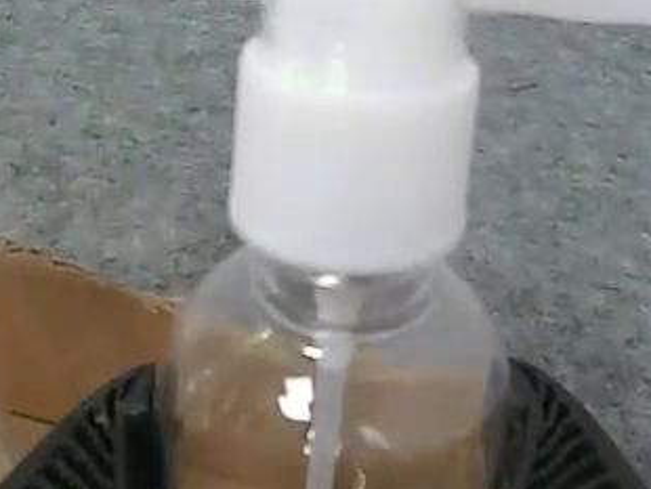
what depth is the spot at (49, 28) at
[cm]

About 31 centimeters

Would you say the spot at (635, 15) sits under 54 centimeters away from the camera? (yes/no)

Yes

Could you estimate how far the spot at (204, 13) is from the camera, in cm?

About 32 centimeters

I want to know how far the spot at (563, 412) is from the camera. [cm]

About 11 centimeters

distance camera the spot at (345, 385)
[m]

About 0.12 meters

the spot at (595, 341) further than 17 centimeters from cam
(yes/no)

Yes

